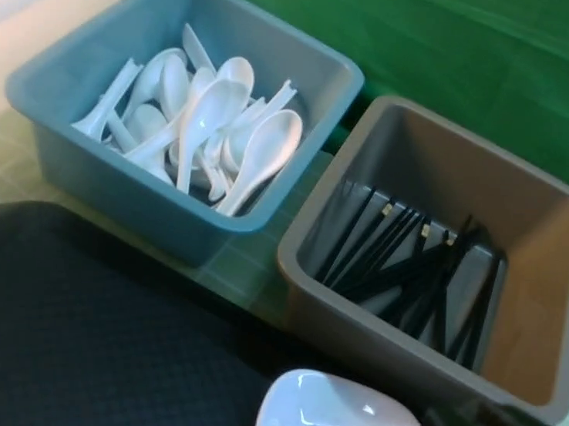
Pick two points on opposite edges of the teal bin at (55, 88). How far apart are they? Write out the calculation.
Physical size ≈ 22.7 cm
Opposite edges: (63, 38), (297, 180)
Apparent size = √((297 - 63)² + (180 - 38)²) = 274 px
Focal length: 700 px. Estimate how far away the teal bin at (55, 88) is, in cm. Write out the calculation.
Depth = focal length × physical size / apparent size = 700 × 22.7 / 274 = 58.0 cm
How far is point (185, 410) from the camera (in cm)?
49.5
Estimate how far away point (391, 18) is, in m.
0.664
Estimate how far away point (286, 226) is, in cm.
65.4
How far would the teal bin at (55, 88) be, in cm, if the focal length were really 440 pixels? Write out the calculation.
Depth = focal length × physical size / apparent size = 440 × 22.7 / 274 = 36.5 cm
